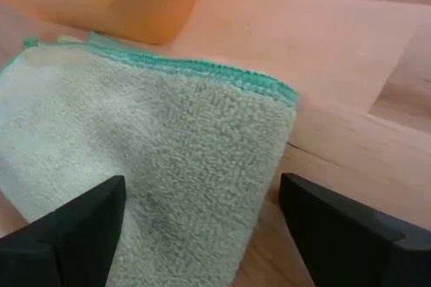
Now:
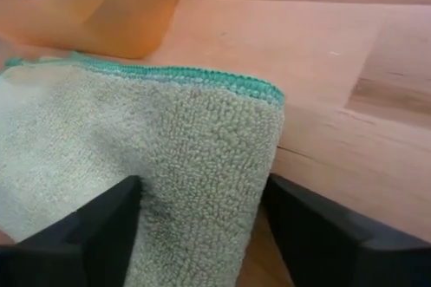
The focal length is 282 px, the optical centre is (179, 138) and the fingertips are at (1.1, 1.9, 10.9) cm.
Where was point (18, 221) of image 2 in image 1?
[27, 204]
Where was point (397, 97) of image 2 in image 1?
[424, 105]
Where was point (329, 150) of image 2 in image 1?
[348, 155]
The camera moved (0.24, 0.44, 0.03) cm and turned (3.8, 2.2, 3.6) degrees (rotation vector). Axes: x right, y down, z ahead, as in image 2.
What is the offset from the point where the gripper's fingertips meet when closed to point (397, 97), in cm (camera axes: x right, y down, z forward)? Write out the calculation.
In image 1: (424, 105)
Lens distortion: small
Corrected for the turn = (424, 105) rotated by (-3.8, -2.2, -3.6) degrees = (402, 110)
Parallax in y = 110 - 97 = 13 px
Pixels from centre = 110 - 138 = -28 px
Depth = (focal length * move down - pixels from centre * move ahead) / parallax = (282 * 0.44 - (-28) * 0.03) / 13 = (124.08 - (-0.84)) / 13 = 124.92 / 13 = 9.6 cm
Right of the camera = (x - centre x) * depth / focal length = (397 - 179) * 9.6 / 282 = 7.4 cm
Down from the camera = (y - centre y) * depth / focal length = (97 - 138) * 9.6 / 282 = -1.4 cm
From the fingertips = (right, down, depth) - fingertips = (7.4, -1.4, 9.6) - (1.1, 1.9, 10.9) = (6.3, -3.3, -1.3) cm
Would closing now pinch that exact spot? no
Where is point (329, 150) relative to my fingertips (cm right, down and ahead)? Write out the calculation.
In image 1: (348, 155)
Lens distortion: small
Corrected for the turn = (348, 155) rotated by (-3.8, -2.2, -3.6) degrees = (336, 163)
Parallax in y = 163 - 150 = 13 px
Pixels from centre = 163 - 138 = 25 px
Depth = (focal length * move down - pixels from centre * move ahead) / parallax = (282 * 0.44 - 25 * 0.03) / 13 = (124.08 - 0.75) / 13 = 123.33 / 13 = 9.5 cm
Right of the camera = (x - centre x) * depth / focal length = (329 - 179) * 9.5 / 282 = 5.1 cm
Down from the camera = (y - centre y) * depth / focal length = (150 - 138) * 9.5 / 282 = 0.4 cm
From the fingertips = (right, down, depth) - fingertips = (5.1, 0.4, 9.5) - (1.1, 1.9, 10.9) = (4.0, -1.5, -1.4) cm
Would closing now pinch that exact spot? no
